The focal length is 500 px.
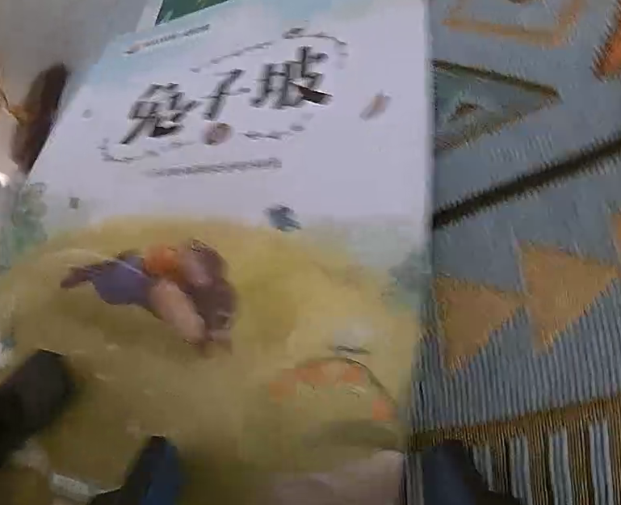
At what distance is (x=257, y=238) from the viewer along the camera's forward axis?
0.158 metres

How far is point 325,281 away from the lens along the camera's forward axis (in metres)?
0.142

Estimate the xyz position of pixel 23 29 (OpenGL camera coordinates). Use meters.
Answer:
(-0.342, 0.285, -0.491)

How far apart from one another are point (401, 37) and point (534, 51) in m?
0.050

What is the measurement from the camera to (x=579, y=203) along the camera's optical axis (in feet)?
0.361

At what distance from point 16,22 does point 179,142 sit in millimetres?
472

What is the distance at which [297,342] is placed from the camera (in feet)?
0.443

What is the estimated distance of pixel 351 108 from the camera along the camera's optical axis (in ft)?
0.540

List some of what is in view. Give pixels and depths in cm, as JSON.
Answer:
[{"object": "rabbit-hill book", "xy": [231, 250], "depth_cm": 15.8}]

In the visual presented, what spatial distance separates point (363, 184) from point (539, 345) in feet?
0.233

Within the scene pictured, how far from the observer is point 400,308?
0.428 feet

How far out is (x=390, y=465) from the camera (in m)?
0.113

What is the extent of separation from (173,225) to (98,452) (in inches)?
3.25

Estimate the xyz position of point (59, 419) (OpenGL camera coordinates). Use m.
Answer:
(-0.080, -0.051, -0.138)

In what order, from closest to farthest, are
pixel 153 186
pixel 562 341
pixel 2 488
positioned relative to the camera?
1. pixel 562 341
2. pixel 2 488
3. pixel 153 186

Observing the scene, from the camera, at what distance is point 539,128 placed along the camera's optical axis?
0.397 ft

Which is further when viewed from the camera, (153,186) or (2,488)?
(153,186)

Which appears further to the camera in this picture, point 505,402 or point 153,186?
point 153,186
